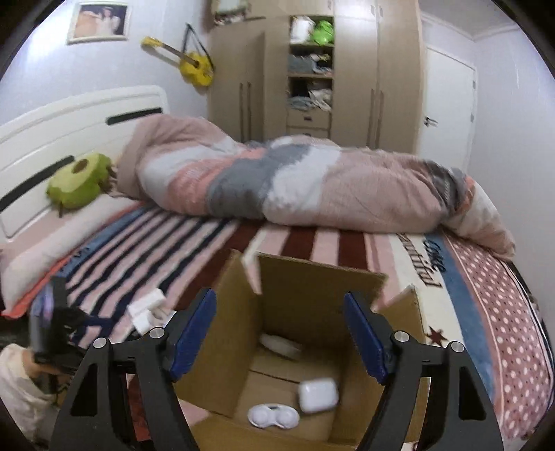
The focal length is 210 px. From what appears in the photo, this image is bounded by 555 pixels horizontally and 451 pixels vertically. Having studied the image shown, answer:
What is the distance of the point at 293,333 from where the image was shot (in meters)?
0.285

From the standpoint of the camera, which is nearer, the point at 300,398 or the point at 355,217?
the point at 300,398

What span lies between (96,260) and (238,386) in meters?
0.543

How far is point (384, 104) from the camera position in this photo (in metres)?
1.499

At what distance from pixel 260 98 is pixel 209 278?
6.536ft

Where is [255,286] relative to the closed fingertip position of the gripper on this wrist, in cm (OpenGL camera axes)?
(-4.3, -6.1, -28.4)

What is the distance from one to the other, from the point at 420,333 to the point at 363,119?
6.656 ft

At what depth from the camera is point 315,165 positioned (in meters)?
0.619

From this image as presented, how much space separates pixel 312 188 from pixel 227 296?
0.436m

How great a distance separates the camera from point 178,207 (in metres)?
0.651

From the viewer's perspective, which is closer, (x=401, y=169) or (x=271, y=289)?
(x=271, y=289)

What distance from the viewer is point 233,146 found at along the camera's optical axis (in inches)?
40.20

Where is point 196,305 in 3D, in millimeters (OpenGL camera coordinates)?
(-38, -33, -93)

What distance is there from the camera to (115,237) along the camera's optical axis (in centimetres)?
55.7

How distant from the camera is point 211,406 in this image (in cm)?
16.2

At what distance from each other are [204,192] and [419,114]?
204.3 cm

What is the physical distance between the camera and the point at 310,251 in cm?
51.1

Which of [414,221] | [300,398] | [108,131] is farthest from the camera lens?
[108,131]

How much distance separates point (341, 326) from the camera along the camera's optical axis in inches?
9.48

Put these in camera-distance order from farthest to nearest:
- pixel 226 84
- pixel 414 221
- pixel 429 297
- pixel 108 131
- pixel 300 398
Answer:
pixel 226 84, pixel 108 131, pixel 414 221, pixel 429 297, pixel 300 398

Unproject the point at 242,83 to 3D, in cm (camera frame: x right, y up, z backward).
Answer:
(-34.2, 153.8, -171.9)

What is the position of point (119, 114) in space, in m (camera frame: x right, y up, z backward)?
(-0.980, 0.759, -0.893)

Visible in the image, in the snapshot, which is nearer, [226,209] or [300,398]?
[300,398]

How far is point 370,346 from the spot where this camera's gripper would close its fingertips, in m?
0.068

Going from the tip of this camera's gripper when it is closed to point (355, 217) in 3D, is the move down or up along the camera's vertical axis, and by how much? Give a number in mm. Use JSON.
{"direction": "up", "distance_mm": 88}

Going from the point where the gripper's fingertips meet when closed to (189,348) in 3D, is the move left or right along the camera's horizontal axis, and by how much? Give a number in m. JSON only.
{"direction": "left", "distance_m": 0.038}

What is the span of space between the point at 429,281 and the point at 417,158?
437 millimetres
